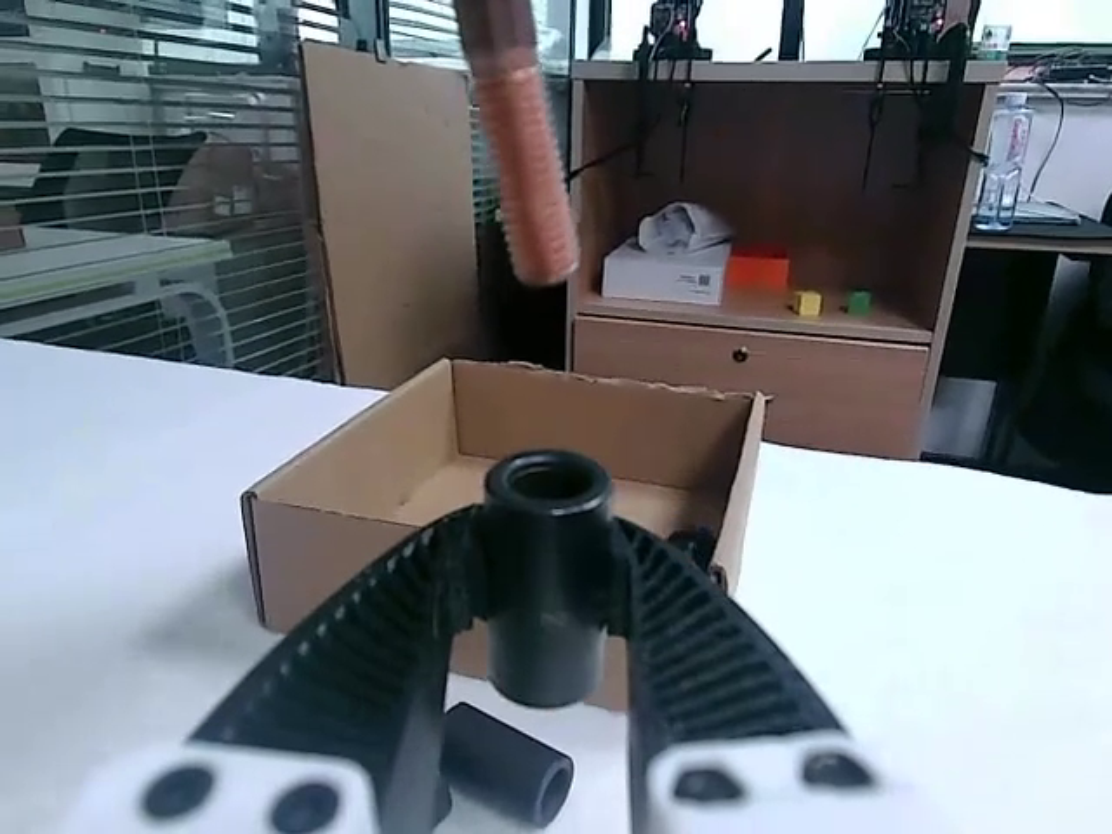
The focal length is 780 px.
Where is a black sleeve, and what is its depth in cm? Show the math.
Location: (548, 615)
Edge pixels: (549, 450), (549, 708)
Size in pixels = 708 − 450 = 258 px
Physical size ≈ 4.0 cm
Distance = focal length × physical size ÷ size in pixels = 780 × 4.0 ÷ 258 = 12.1 cm
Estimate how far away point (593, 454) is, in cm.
37.9
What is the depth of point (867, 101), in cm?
124.2
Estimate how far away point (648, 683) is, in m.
0.090
